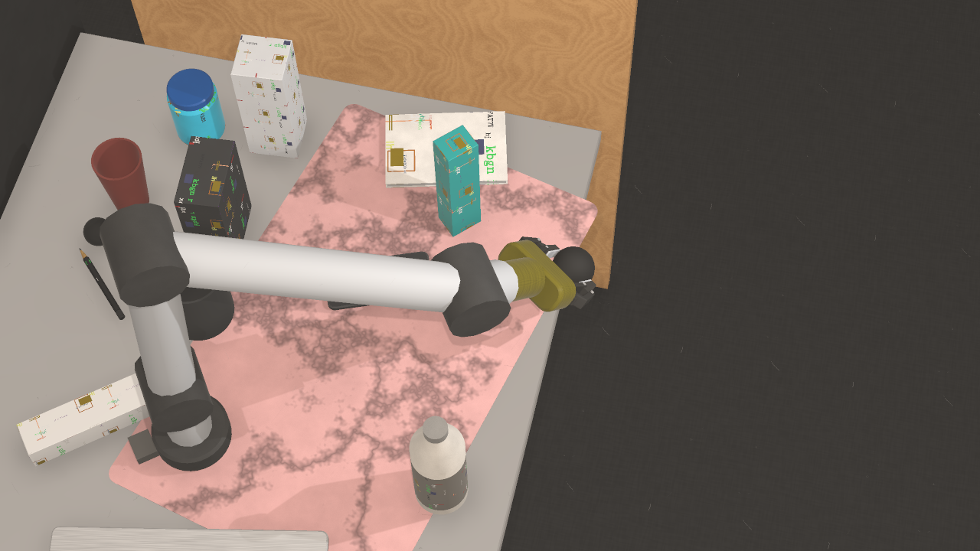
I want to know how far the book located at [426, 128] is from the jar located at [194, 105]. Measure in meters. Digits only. 0.33
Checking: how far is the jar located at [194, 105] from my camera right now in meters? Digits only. 2.40
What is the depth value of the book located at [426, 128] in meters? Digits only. 2.48
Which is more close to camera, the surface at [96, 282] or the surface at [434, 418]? surface at [434, 418]
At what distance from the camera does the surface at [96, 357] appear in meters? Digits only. 2.33
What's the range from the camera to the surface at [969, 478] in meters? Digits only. 3.10
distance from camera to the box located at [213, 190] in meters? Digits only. 2.25
